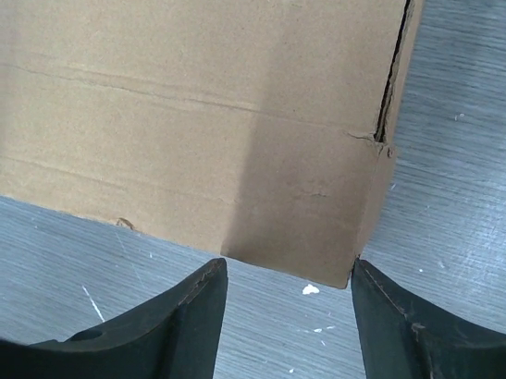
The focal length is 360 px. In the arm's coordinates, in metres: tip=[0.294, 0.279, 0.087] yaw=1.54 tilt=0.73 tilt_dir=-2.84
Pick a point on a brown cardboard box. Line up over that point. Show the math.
Brown cardboard box: at (216, 124)
Going straight down, the gripper lands at: (285, 264)
Gap right in the image ≈ -0.026 m
Gap up in the image ≈ 0.056 m
Image right, in the arm's axes = (cos(yaw), sin(yaw)) = (cos(1.54), sin(1.54)) = (0.031, 1.000)
Image up, in the arm's axes = (-sin(yaw), cos(yaw)) = (-1.000, 0.031)
Move = gap right × image right + gap up × image up = -0.026 × (0.031, 1.000) + 0.056 × (-1.000, 0.031) = (-0.057, -0.024) m
Target = tip + move = (0.294, 0.279) + (-0.057, -0.024) = (0.237, 0.255) m
Length of the move = √((-0.057)² + (-0.024)²) = 0.062 m
Lined up before the move (within 0.02 m)? 0.062 ≥ 0.02, so no
